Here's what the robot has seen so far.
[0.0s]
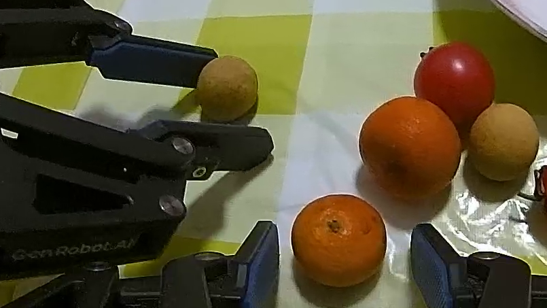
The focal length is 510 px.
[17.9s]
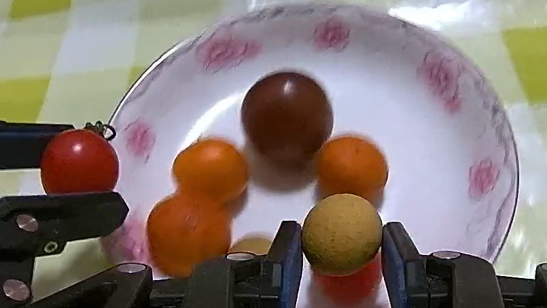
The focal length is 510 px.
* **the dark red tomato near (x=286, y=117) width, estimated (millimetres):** 41
